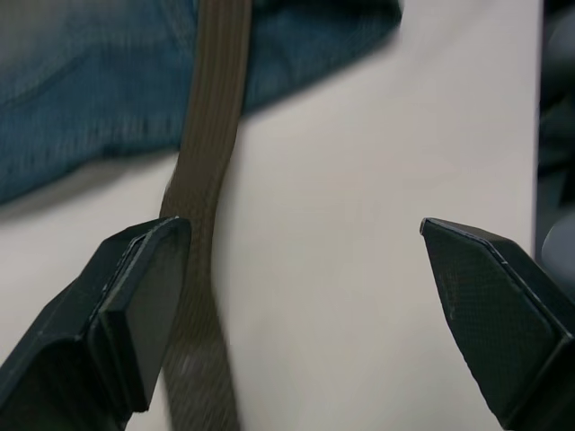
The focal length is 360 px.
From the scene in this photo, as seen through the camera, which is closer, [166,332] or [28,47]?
[166,332]

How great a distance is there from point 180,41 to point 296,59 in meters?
0.07

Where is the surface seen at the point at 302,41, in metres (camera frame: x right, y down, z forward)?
(0.011, -0.101, 0.206)

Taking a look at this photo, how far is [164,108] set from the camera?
0.19 metres

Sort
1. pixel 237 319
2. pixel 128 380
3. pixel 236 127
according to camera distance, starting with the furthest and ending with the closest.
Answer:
pixel 236 127 > pixel 237 319 > pixel 128 380

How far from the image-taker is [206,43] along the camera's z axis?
0.20 metres

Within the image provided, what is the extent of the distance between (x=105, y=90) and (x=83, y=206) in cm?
6.7

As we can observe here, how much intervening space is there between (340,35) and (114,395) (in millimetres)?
212

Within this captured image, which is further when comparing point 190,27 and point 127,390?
point 190,27

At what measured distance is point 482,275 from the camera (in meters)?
0.07

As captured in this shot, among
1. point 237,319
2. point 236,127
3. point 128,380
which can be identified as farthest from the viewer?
point 236,127

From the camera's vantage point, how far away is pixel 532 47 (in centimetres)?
20.2

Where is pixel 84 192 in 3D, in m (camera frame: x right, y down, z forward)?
(-0.107, -0.011, 0.186)

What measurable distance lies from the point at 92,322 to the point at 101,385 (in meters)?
0.01

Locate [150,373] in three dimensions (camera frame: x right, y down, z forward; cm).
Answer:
(-2.6, 3.1, 6.7)

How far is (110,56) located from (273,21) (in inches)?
3.89

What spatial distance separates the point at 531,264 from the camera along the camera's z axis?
6.6 centimetres

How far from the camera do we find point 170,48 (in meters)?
0.20

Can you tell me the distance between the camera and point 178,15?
0.701ft

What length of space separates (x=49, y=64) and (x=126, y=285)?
213mm

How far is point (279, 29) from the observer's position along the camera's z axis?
8.16 inches

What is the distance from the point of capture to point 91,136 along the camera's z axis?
0.18 metres

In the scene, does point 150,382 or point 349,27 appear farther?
point 349,27
